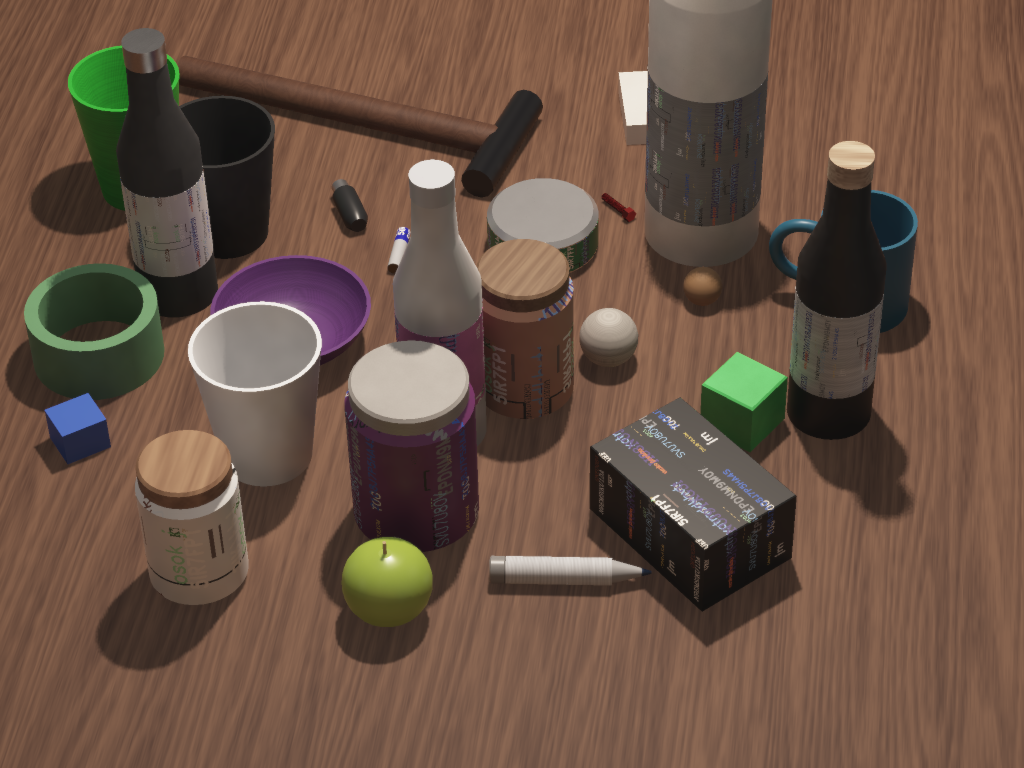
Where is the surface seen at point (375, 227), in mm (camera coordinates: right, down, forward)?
(-106, -121, 2008)

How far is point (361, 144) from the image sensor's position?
208.4cm

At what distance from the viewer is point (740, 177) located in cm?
191.6

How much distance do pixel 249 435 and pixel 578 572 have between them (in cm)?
24.4

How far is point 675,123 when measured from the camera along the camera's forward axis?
6.176ft

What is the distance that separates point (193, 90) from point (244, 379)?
0.408 m

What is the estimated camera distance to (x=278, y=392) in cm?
173.0

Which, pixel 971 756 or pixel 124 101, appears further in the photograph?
pixel 124 101

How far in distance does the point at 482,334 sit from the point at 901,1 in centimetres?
63.7

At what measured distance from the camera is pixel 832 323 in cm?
175.3

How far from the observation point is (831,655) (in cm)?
168.2

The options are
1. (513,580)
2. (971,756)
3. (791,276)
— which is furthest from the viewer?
(791,276)

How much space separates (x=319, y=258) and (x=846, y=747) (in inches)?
22.30

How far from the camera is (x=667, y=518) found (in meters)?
1.693

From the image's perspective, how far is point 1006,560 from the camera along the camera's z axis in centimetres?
174.0

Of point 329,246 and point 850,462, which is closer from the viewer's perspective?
point 850,462

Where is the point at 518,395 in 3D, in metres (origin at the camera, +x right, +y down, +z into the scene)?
(0.005, 0.008, 1.825)
